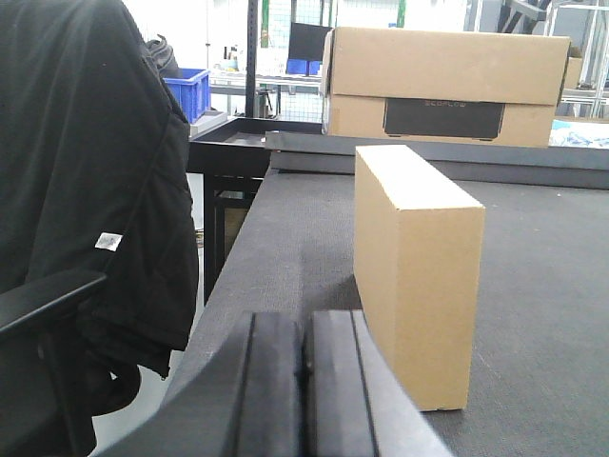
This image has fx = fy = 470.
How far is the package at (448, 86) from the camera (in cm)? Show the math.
Real span ≈ 48.0 cm
Edges: (323, 80), (560, 92)
Apparent span = √((560 - 323)² + (92 - 80)²) = 237 px
Depth = focal length × real span / apparent span = 470 × 48.0 / 237 = 95.2 cm
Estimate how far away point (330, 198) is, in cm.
83.3
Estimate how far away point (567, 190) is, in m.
0.947
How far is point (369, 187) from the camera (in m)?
0.406
